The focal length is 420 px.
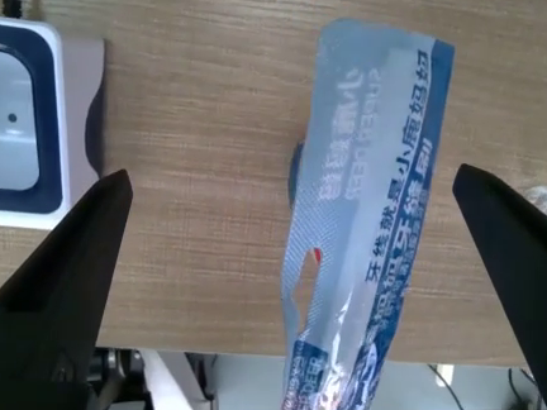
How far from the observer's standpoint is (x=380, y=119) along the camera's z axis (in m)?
0.113

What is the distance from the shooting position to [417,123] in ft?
0.386

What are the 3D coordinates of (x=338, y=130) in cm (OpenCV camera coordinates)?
(1.7, -2.0, 11.2)

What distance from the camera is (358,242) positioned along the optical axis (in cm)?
12.5

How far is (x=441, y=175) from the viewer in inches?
11.67

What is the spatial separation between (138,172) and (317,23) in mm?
150

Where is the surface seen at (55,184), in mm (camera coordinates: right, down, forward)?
(-121, -12, 222)

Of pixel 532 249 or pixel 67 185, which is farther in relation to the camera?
pixel 67 185

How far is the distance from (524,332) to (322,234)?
0.055 metres

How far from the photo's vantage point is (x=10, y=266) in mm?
274

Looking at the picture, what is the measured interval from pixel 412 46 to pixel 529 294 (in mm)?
68

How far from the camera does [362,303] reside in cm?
13.3

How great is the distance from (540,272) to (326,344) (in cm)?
6.8

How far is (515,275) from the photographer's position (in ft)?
0.336

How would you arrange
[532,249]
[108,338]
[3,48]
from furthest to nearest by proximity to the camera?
[108,338] > [3,48] > [532,249]

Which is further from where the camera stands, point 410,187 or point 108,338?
point 108,338

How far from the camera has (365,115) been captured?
112mm

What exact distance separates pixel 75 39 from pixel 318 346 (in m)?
0.200

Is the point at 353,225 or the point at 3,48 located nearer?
the point at 353,225

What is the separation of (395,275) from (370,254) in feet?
0.051

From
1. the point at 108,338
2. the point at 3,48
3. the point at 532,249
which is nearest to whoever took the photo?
the point at 532,249

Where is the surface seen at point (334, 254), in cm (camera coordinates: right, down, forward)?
(1.8, 1.5, 12.5)

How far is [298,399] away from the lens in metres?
0.143
